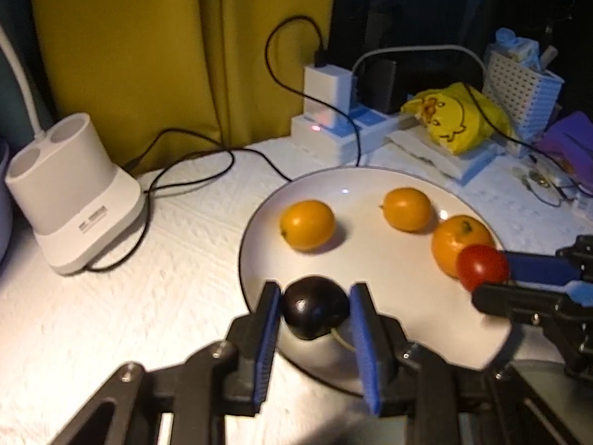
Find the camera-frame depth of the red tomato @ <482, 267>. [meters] 0.145 meters
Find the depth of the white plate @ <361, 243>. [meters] 0.215 meters
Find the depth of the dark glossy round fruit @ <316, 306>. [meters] 0.109 meters
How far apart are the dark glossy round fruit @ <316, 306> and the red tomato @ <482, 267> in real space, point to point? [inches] 3.8 inches
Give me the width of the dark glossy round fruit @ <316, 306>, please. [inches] 1.0 inches
